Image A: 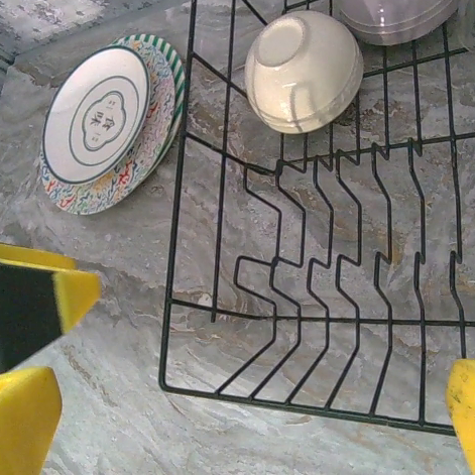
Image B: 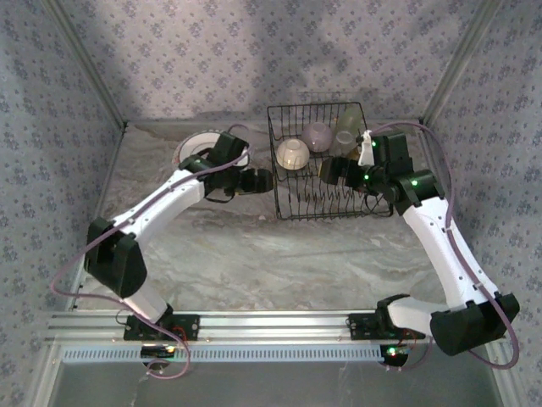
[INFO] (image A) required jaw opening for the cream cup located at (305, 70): 11 cm
